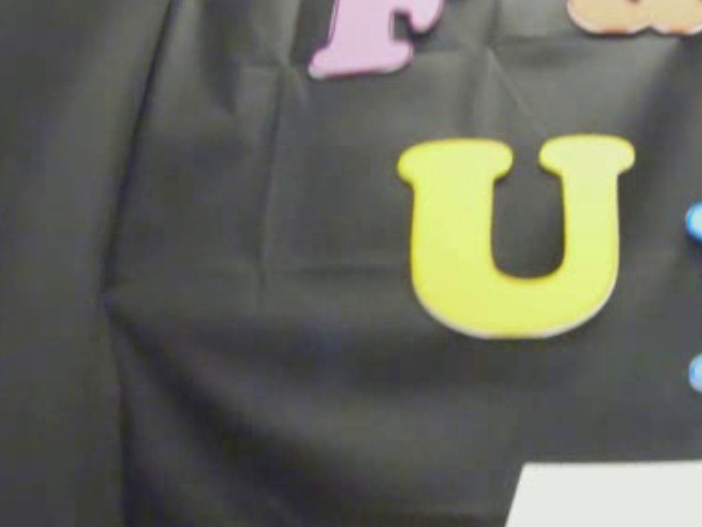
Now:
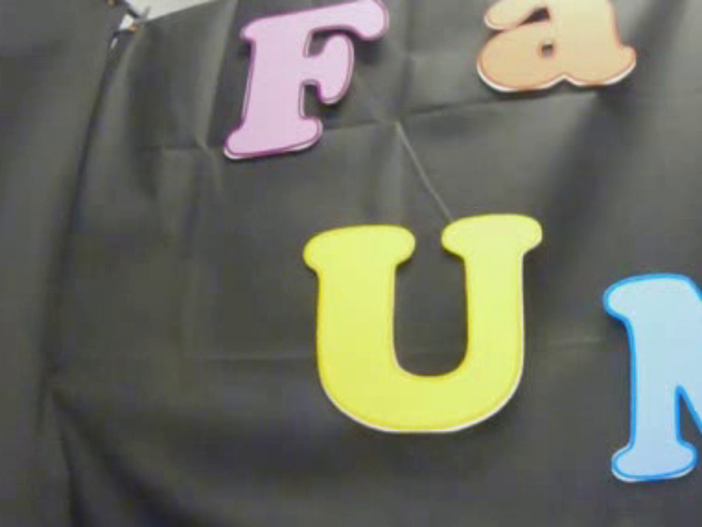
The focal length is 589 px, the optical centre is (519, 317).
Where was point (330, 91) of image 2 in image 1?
[421, 20]
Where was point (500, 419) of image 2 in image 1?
[591, 325]
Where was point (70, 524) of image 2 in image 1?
[116, 446]
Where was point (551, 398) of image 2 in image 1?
[634, 310]
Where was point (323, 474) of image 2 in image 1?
[408, 380]
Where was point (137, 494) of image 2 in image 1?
[199, 409]
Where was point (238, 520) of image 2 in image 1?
[316, 431]
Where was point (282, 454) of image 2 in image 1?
[365, 361]
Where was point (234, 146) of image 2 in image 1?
[320, 65]
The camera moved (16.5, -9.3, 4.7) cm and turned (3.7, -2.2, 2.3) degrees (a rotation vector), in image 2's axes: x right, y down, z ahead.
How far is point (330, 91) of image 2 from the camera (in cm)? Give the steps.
Match in image 1: (421, 20)
Lens distortion: too large to triangulate
Estimated depth ≈ 91.9 cm
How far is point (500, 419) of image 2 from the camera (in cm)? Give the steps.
Match in image 1: (591, 325)
Lens distortion: too large to triangulate
Estimated depth ≈ 78.9 cm
